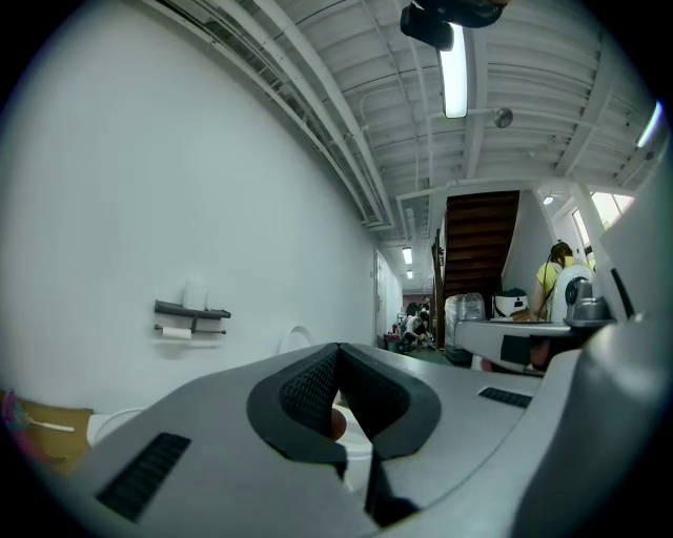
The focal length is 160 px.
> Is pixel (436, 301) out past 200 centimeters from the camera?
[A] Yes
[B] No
A
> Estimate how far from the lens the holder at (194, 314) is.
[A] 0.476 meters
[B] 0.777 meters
A
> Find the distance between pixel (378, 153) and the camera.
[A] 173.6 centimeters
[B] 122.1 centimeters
A
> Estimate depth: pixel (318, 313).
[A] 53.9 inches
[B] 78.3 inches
A
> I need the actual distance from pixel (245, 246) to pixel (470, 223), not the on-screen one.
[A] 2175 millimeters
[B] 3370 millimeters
B
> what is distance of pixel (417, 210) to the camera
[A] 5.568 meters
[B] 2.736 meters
B
